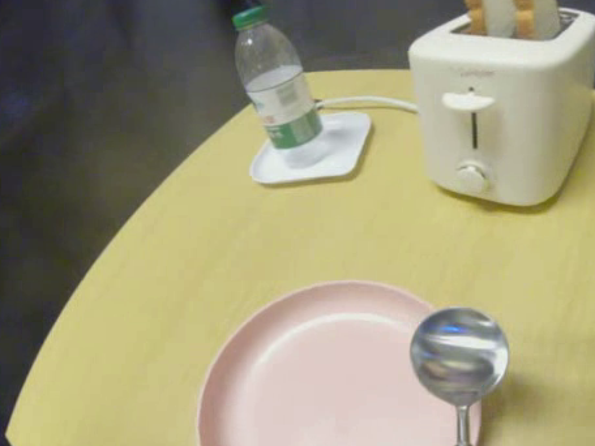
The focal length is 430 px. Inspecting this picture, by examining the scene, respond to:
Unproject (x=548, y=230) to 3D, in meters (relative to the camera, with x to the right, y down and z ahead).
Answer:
(0.212, -0.001, 0.323)

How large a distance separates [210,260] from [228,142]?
0.889 ft

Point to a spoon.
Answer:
(461, 357)

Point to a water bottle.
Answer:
(275, 85)

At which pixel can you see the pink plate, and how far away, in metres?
(305, 416), 0.284 metres

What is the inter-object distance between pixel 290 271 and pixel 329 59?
1.942 feet

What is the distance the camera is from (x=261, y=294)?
397 millimetres

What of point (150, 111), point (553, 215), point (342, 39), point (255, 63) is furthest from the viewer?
point (150, 111)

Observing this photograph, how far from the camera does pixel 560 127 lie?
0.28m

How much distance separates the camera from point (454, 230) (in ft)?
1.19

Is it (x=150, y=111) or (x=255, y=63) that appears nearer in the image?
(x=255, y=63)

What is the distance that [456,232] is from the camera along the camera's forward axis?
0.36 meters

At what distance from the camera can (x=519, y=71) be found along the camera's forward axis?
0.829 feet

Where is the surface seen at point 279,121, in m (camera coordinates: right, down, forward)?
(-0.027, -0.128, 0.469)

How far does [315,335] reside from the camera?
32.5 centimetres

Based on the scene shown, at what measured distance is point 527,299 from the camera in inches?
11.14

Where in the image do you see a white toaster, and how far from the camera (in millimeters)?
(503,103), 278 millimeters

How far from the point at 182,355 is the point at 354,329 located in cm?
18.1

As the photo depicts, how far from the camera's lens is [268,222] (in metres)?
0.47

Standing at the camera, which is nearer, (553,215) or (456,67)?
(456,67)

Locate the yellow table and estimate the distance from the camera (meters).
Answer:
[591,299], 0.260 meters

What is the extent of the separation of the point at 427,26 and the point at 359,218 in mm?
465
